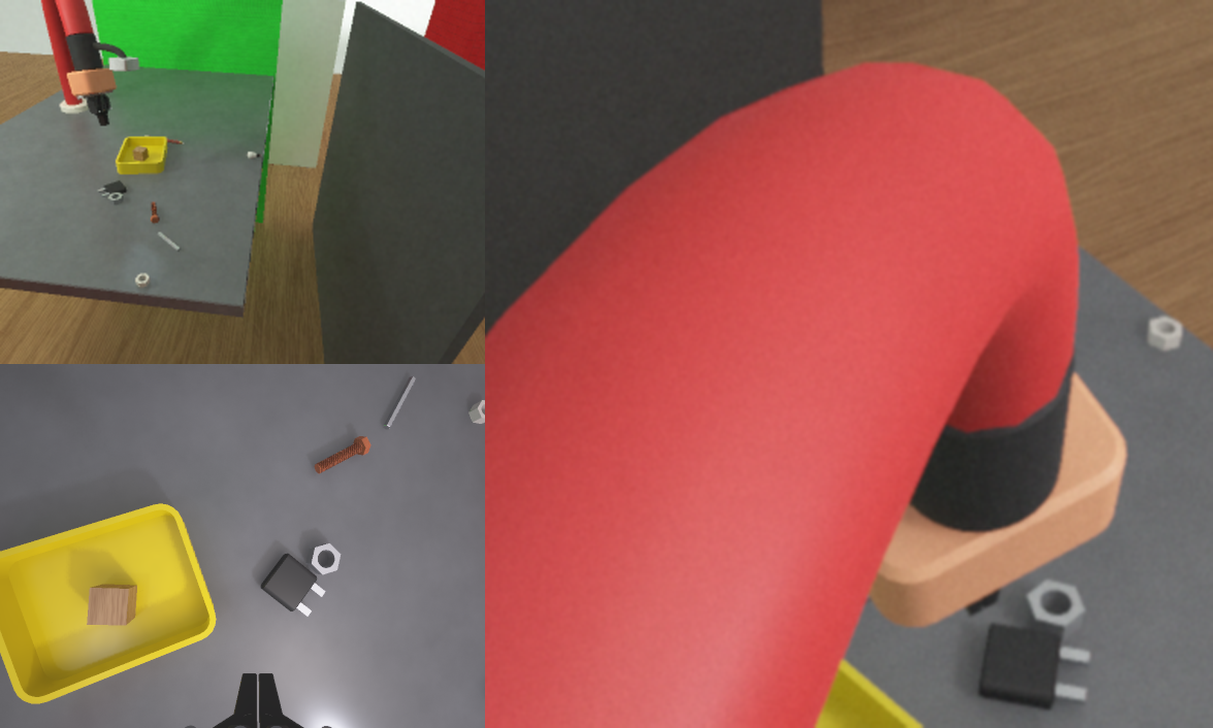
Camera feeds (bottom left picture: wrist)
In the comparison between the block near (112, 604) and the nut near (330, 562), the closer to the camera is the block.
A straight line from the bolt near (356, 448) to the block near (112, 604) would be 250mm long.
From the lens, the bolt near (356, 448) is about 255mm away.
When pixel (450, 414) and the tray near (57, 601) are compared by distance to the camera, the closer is the tray near (57, 601).
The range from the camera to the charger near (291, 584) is 240mm.
